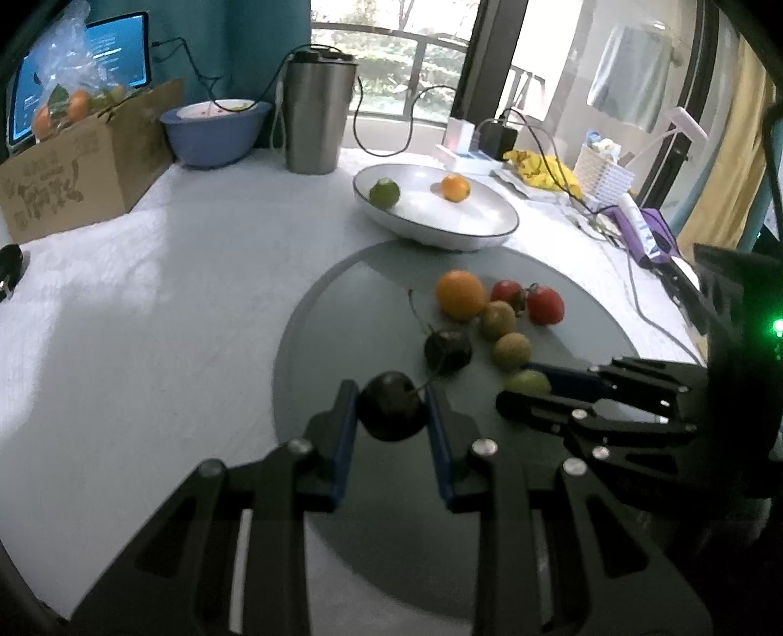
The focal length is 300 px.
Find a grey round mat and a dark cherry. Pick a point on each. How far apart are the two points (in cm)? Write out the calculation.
Grey round mat: pixel (343, 318), depth ≈ 19.4 cm
Dark cherry: pixel (392, 412), depth ≈ 10.6 cm
Offset in the image plane ≈ 4.6 cm
Depth offset = 19.4 - 10.6 = 8.8 cm
Total distance = sqrt(offset in the image plane^2 + depth offset^2) = sqrt(4.6^2 + 8.8^2) = 9.9 cm
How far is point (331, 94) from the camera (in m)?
0.27
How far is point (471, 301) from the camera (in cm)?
19.5
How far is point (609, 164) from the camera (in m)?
0.39
